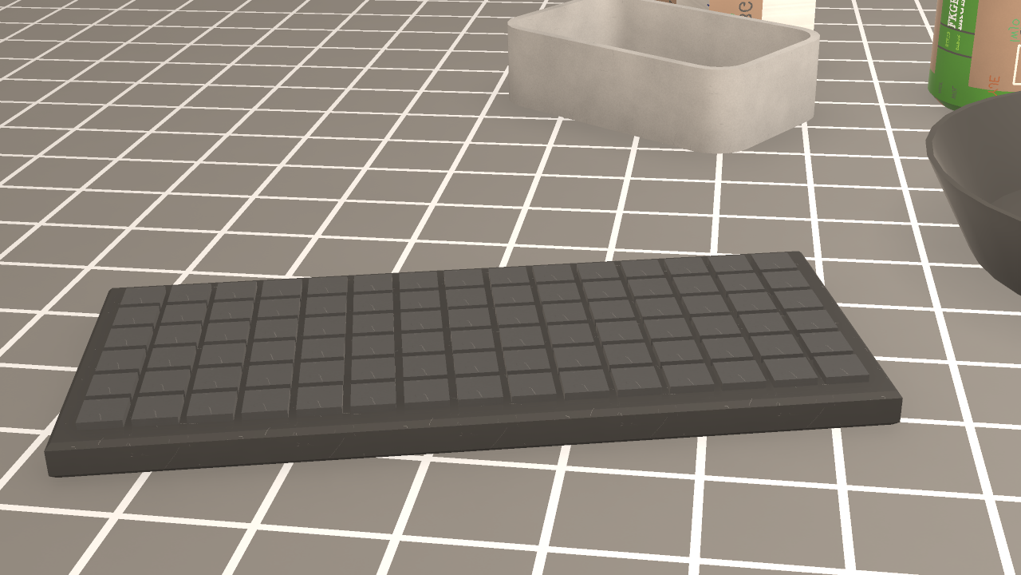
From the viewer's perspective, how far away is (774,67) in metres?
0.77

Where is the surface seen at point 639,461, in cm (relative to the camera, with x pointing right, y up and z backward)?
(4.5, -6.0, -48.6)

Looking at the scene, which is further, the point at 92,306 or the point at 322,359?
the point at 92,306

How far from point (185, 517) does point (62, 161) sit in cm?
37.8

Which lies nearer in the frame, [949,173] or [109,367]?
[109,367]

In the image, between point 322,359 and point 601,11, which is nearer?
point 322,359

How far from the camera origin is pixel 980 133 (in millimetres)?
694

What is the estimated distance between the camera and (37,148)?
2.626 ft

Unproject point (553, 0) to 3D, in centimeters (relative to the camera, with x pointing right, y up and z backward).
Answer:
(3.4, 22.6, -109.9)

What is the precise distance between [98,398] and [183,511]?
2.56 inches

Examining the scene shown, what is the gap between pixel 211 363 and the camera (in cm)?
52.1

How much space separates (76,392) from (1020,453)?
33.8 cm

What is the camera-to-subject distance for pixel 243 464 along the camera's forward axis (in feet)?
1.60

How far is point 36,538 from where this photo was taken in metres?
0.45

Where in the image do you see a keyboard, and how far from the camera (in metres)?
(463, 363), 0.518 metres

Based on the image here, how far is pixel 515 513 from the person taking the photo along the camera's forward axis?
18.07 inches

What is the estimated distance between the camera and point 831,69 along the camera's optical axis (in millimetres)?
912

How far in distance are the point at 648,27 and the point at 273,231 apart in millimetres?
330
